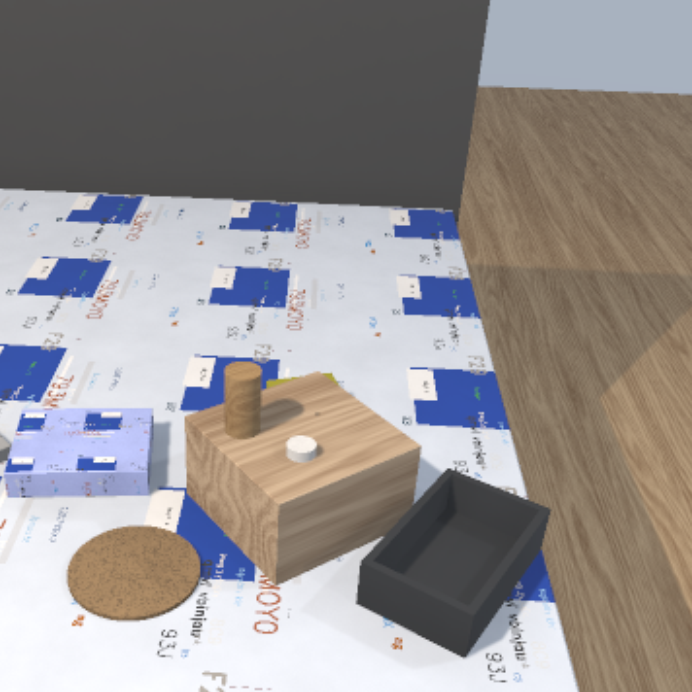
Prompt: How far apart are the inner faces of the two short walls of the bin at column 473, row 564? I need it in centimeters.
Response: 12.6

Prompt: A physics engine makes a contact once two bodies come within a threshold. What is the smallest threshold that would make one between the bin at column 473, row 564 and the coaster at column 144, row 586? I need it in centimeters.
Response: 11.8

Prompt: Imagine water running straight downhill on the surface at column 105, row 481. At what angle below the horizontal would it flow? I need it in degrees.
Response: 88

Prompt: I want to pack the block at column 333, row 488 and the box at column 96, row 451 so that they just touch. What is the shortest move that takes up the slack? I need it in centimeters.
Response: 3.2

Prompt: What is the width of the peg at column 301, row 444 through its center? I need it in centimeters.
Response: 2.2

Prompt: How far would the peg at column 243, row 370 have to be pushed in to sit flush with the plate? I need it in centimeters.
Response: 5.3

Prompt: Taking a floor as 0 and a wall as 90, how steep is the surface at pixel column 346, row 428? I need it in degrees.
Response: 0

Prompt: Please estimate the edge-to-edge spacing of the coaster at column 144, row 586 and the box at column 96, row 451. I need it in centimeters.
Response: 4.3

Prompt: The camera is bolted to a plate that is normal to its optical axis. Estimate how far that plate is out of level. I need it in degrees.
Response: 61

